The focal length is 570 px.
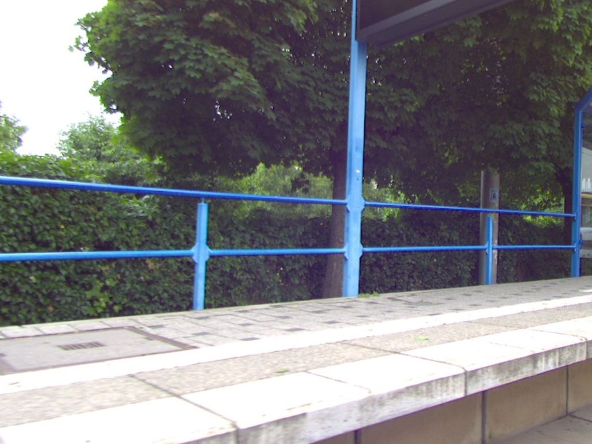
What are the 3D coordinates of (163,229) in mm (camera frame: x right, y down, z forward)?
(-1674, 88, 7334)

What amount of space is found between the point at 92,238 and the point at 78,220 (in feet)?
0.92

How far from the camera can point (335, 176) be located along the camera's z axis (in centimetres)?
878

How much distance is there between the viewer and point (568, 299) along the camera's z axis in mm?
5046

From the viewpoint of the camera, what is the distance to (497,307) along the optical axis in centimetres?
439

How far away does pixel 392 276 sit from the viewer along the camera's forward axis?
10167 millimetres

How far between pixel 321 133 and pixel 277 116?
0.62 metres

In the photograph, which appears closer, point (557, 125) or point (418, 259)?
point (557, 125)

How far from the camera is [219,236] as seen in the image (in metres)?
7.90

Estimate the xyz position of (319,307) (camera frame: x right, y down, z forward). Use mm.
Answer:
(184, 647, 4468)

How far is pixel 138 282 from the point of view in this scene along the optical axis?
7.21 meters

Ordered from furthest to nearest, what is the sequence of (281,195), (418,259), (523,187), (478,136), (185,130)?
(523,187)
(418,259)
(478,136)
(185,130)
(281,195)

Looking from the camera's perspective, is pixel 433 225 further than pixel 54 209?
Yes

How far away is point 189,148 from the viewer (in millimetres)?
6805

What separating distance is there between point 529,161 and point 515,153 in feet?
1.11

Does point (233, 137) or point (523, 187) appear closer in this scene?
point (233, 137)

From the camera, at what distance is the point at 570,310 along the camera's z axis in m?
4.31

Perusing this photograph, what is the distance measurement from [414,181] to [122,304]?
5.92 metres

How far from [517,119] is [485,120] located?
502 mm

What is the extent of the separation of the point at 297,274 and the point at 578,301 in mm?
4978

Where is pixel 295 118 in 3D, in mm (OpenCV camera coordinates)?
(0, -1293, 7530)

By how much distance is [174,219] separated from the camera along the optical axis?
24.3ft

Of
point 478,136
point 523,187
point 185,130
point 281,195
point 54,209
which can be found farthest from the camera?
point 523,187
